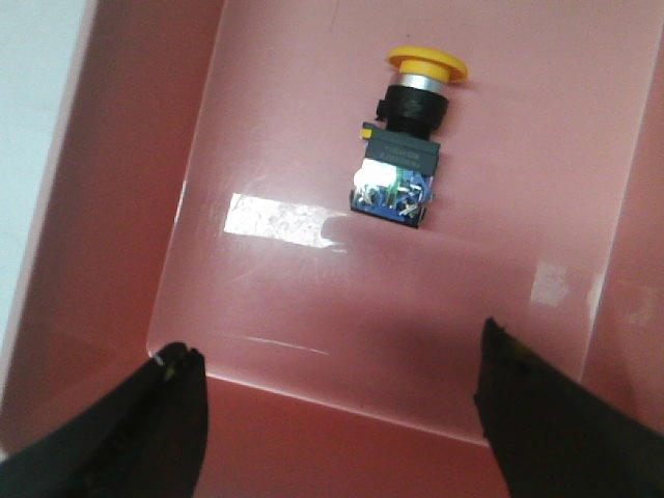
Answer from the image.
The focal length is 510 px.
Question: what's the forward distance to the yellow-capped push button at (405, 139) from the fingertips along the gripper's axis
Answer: The approach depth from the fingertips to the yellow-capped push button at (405, 139) is about 5.2 inches.

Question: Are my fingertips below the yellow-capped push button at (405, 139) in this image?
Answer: Yes.

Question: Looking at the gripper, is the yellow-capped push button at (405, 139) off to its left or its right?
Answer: To reach the yellow-capped push button at (405, 139), the hand has to go right.

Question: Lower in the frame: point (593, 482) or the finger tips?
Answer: In the frame, point (593, 482) appears lower than the finger tips.

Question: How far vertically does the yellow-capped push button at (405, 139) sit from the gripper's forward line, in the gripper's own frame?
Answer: To line the gripper up with the yellow-capped push button at (405, 139) in its own frame, it must move 1.2 inches up.

